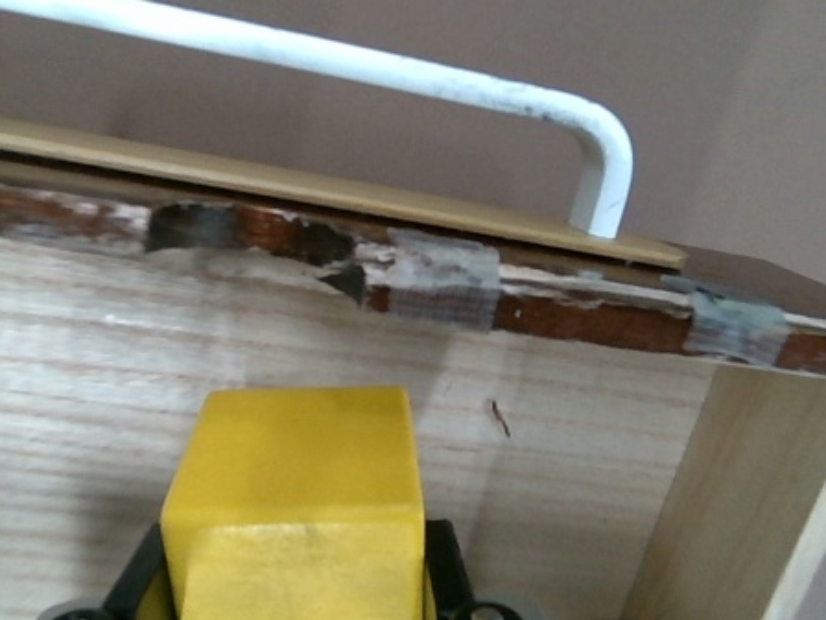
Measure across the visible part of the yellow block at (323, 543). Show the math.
True size ≈ 4.6 cm
Edge pixels: (165, 547), (423, 542)
Size in pixels = √((423 - 165)² + (547 - 542)²) = 258 px
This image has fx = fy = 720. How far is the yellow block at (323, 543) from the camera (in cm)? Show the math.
Depth = focal length × true size / size in pixels = 720 × 4.6 / 258 = 12.8 cm
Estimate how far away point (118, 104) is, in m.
0.282
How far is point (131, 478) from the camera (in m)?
0.209
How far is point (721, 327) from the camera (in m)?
0.135
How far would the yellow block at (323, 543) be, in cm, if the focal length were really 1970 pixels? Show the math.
Depth = focal length × true size / size in pixels = 1970 × 4.6 / 258 = 35.1 cm
